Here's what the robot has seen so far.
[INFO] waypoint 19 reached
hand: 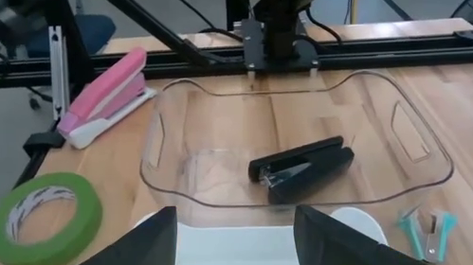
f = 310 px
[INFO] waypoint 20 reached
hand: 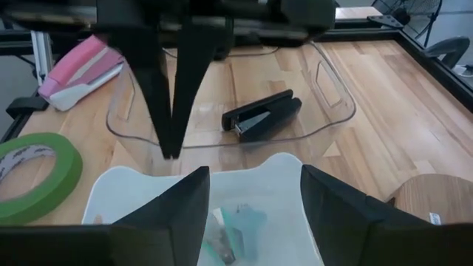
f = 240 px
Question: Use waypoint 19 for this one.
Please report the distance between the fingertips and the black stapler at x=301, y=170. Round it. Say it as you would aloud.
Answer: twenty-six centimetres

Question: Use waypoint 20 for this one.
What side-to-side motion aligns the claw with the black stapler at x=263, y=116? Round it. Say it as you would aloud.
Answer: three centimetres to the right

